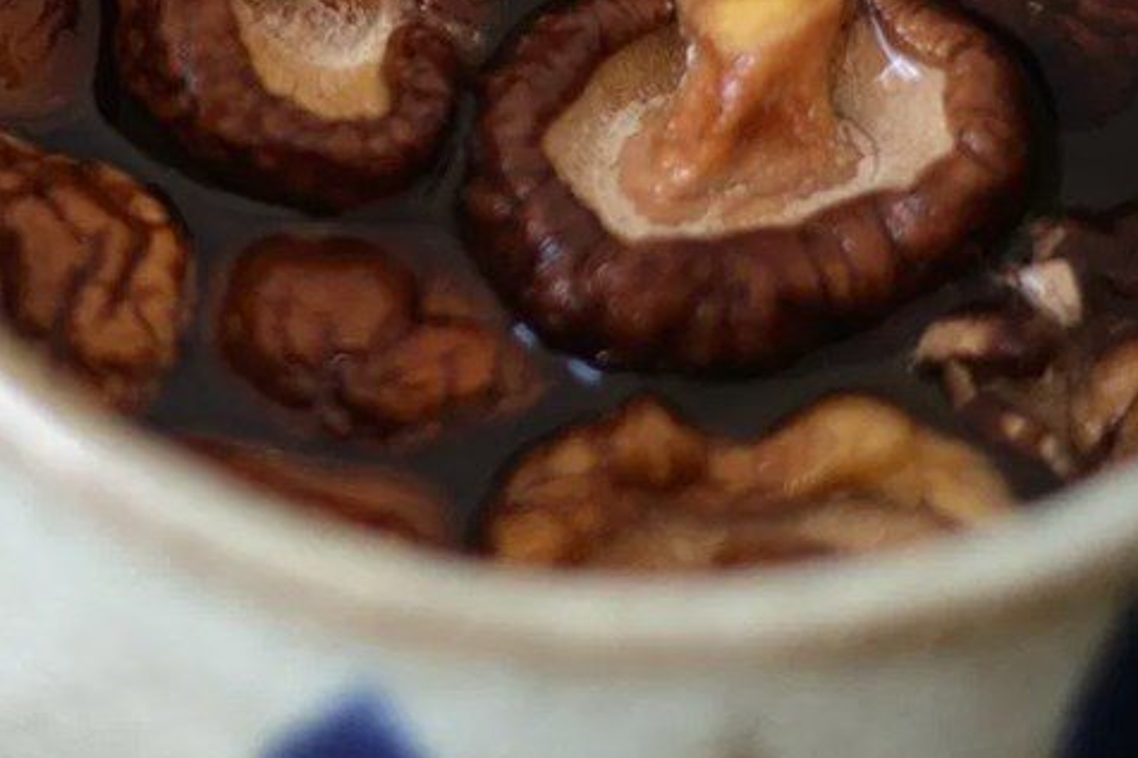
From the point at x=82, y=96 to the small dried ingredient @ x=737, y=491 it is 6.5 centimetres.
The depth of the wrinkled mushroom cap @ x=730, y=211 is 40.5 centimetres.
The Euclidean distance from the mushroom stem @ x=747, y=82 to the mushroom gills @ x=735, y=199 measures 1.1 centimetres.
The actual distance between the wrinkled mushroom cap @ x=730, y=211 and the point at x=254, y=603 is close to 7.1 centimetres.
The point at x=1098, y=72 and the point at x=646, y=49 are 3.8 centimetres apart.
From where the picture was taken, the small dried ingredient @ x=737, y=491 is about 39.3 centimetres away.
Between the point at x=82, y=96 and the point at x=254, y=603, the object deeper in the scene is the point at x=82, y=96.
